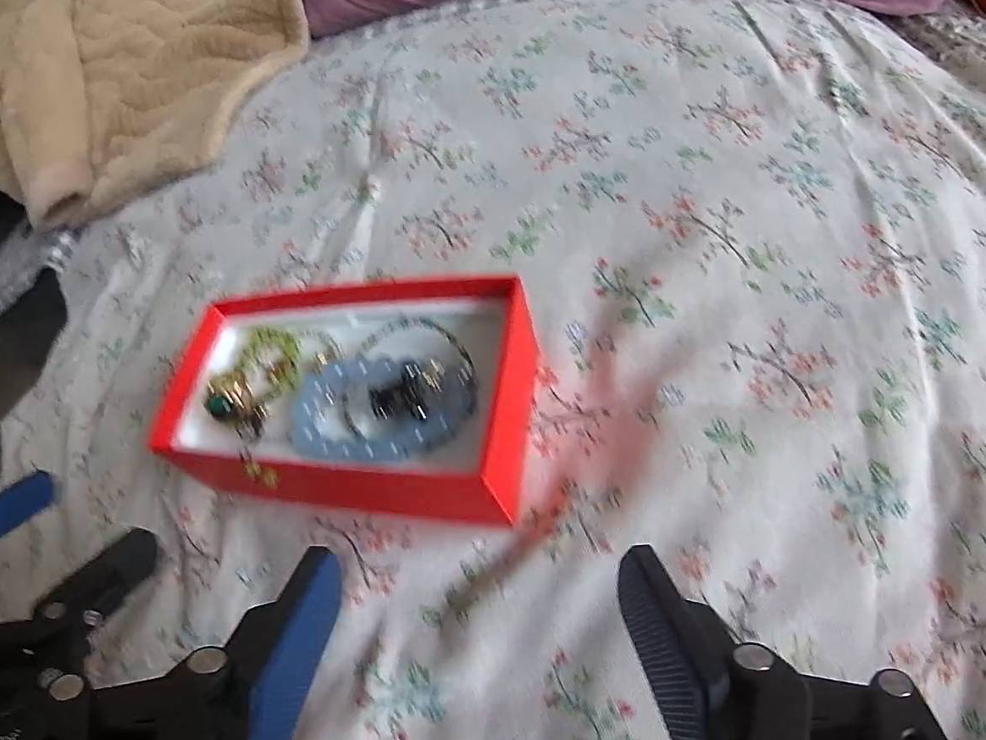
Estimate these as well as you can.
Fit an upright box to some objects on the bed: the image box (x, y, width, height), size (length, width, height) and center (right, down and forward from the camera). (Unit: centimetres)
red box: [149, 275, 389, 251]; [19.4, 10.5, 4.8]; [-7.8, 1.5, 24.2] cm

